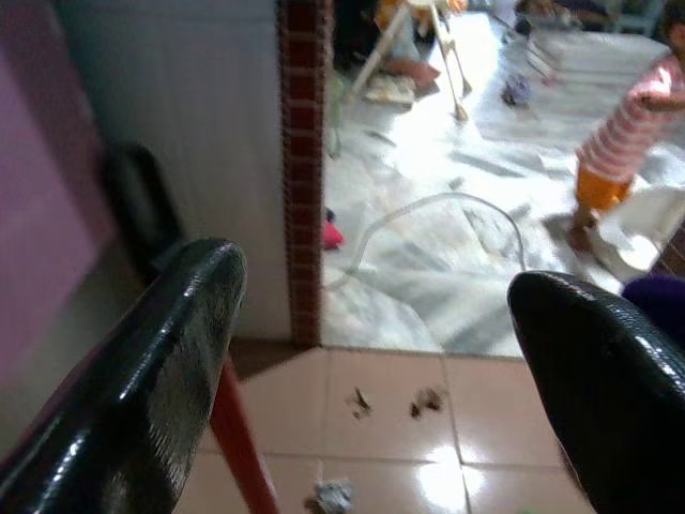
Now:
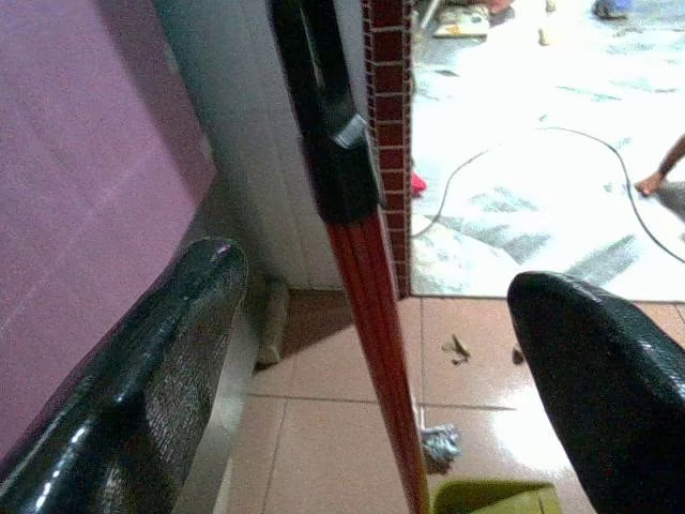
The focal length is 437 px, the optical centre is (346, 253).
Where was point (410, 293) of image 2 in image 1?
[319, 344]
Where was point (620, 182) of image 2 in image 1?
[514, 250]
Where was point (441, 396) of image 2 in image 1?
[340, 449]
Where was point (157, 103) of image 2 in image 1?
[64, 148]
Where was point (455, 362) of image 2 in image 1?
[356, 414]
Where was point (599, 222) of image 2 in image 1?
[496, 284]
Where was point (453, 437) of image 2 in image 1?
[347, 491]
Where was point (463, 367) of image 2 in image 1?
[364, 420]
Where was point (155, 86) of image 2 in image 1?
[64, 131]
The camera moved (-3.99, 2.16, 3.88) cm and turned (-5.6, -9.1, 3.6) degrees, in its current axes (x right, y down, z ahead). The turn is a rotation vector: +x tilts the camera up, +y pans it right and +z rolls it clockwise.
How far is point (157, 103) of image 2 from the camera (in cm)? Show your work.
In image 1: (64, 148)
Lens distortion: small
Without the rotation = (64, 148) rotated by (5.6, 9.1, -3.6) degrees = (142, 128)
Disparity in y = 128 - 103 = 25 px
Pixels from centre = 128 - 253 = -125 px
Depth = (focal length * move down - pixels from centre * move ahead) / disparity = (437 * 2.16 - (-125) * 3.88) / 25 = (943.92 - (-485)) / 25 = 1428.92 / 25 = 57.2 cm
